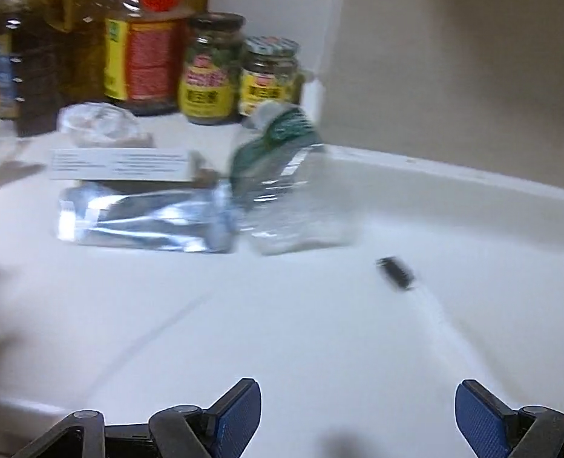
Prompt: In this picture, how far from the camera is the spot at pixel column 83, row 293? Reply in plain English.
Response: In this image, the depth of the spot at pixel column 83, row 293 is roughly 281 mm.

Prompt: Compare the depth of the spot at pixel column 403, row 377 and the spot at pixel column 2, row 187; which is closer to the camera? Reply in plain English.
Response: Looking at the spot at pixel column 403, row 377 and the spot at pixel column 2, row 187, the camera sits closer to the spot at pixel column 403, row 377.

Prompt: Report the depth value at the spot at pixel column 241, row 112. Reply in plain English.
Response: The spot at pixel column 241, row 112 appears at a camera distance of 509 mm.

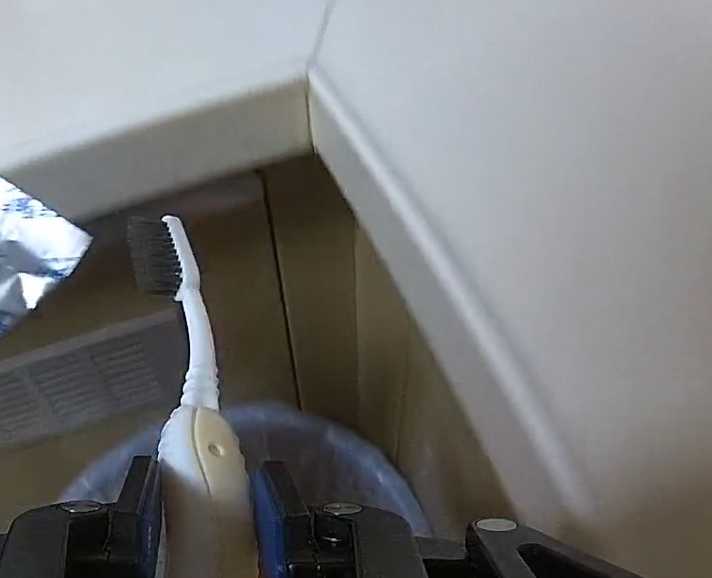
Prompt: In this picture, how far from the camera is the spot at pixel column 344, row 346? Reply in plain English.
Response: In this image, the depth of the spot at pixel column 344, row 346 is roughly 453 mm.

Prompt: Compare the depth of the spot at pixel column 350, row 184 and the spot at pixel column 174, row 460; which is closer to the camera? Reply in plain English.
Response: Looking at the spot at pixel column 350, row 184 and the spot at pixel column 174, row 460, the camera sits closer to the spot at pixel column 174, row 460.

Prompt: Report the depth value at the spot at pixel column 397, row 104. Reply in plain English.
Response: The spot at pixel column 397, row 104 appears at a camera distance of 260 mm.

